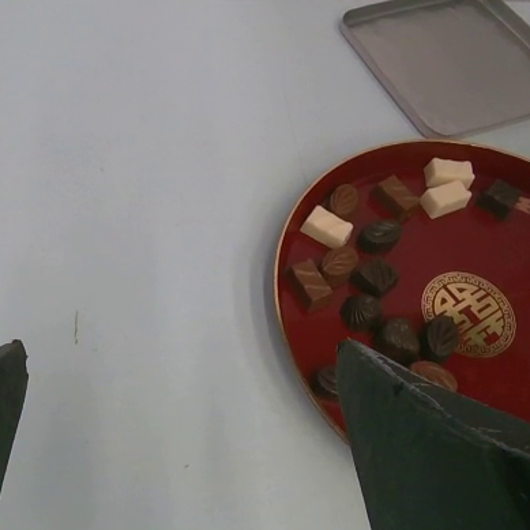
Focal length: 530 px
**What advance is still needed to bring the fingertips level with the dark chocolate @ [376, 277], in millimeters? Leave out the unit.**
177

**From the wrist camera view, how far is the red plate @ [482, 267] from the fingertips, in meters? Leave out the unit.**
0.357

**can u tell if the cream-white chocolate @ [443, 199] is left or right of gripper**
right

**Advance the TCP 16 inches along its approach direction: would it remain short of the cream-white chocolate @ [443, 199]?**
No

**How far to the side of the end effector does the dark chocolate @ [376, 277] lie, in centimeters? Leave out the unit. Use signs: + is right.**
14.4

